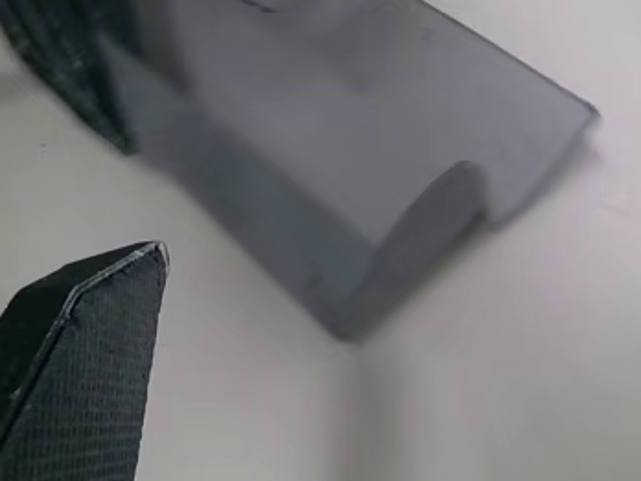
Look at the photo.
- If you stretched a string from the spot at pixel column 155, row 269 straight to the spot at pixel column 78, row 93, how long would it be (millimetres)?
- about 131 mm
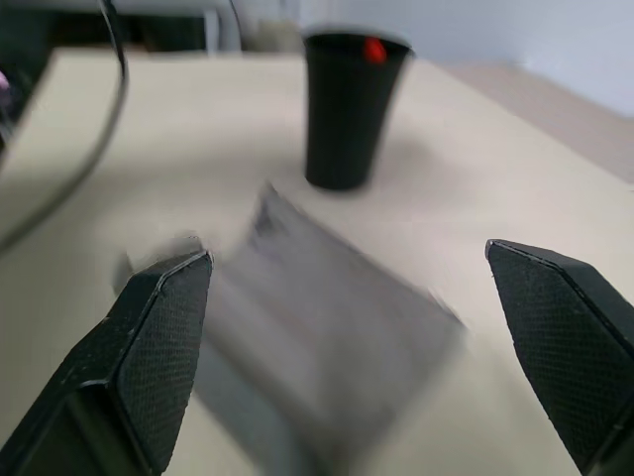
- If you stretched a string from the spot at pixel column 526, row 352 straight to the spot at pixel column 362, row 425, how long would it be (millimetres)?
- about 116 mm
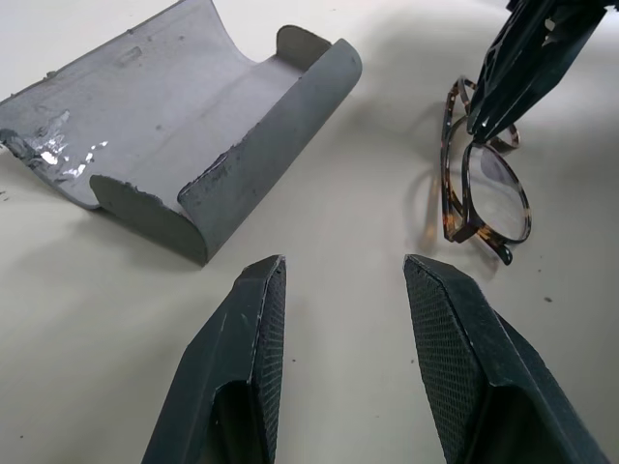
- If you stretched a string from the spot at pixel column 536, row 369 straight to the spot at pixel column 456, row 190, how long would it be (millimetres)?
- about 136 mm
